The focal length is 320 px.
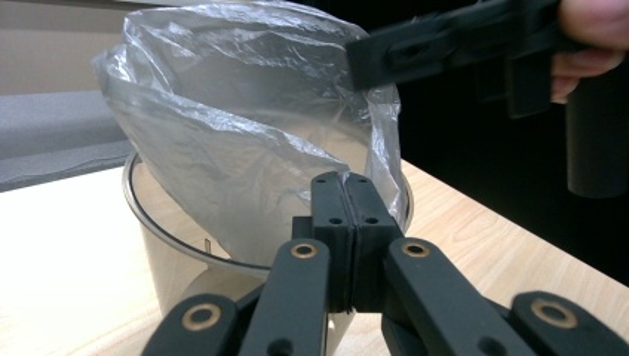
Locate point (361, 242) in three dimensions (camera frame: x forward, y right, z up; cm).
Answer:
(7.9, 1.2, -1.6)

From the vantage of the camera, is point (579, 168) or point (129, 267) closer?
point (579, 168)

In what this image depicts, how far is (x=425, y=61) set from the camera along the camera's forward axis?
14.6 cm

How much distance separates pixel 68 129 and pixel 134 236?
5.659 feet

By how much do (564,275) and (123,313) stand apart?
0.49 meters

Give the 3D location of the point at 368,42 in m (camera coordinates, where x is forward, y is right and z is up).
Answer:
(0.147, 0.026, 0.062)

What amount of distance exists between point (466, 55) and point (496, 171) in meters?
0.86

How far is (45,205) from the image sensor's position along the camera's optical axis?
1.136 feet

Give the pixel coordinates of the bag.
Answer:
(239,125)

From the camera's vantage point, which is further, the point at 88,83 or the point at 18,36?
the point at 88,83

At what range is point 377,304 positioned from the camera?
0.08m

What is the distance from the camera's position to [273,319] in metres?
0.05

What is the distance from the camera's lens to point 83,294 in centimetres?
27.1

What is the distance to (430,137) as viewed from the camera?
1068 millimetres

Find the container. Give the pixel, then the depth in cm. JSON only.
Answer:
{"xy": [168, 257], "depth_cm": 13.1}

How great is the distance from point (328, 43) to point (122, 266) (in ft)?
0.90

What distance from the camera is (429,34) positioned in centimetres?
14.2

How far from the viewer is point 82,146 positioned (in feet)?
5.09
